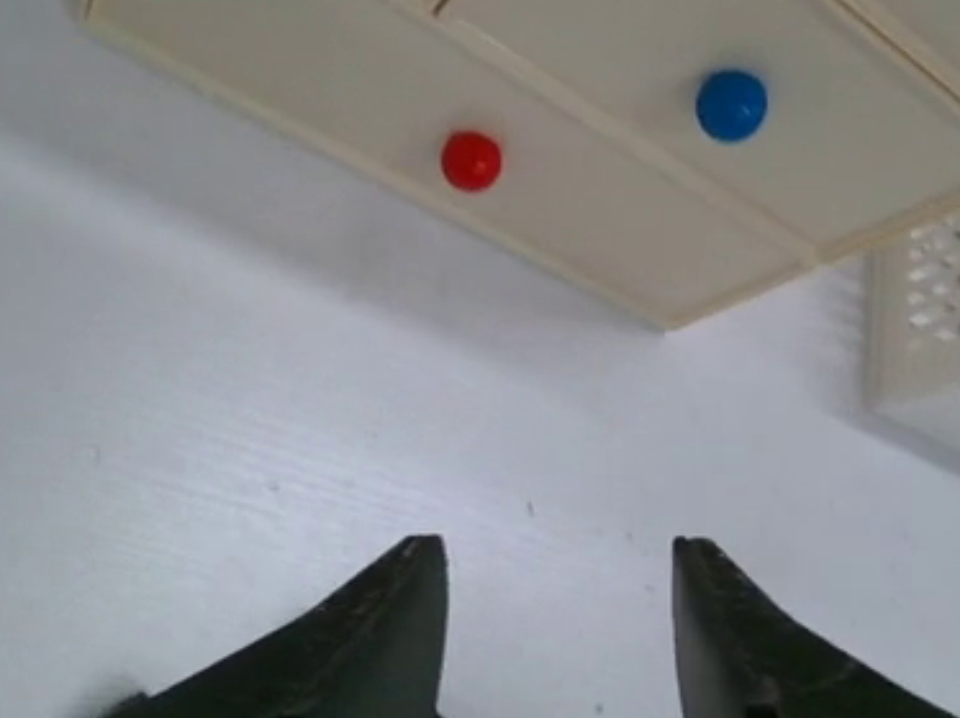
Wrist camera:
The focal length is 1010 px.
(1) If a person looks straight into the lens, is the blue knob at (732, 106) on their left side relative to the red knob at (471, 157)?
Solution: yes
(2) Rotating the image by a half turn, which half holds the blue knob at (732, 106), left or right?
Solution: left
